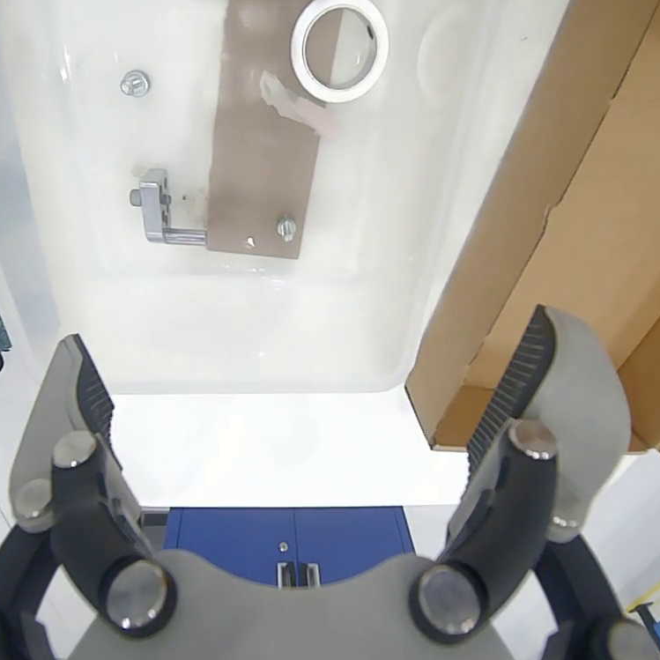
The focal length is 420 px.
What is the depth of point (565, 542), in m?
0.079
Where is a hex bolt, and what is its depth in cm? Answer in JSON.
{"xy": [136, 81], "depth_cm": 20.9}
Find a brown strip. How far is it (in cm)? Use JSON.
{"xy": [280, 40], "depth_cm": 21.3}
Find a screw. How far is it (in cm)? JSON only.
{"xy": [285, 226], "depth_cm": 26.8}
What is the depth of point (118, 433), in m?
0.374
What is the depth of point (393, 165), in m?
0.257
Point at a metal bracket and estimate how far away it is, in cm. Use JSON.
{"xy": [159, 216], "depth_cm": 23.5}
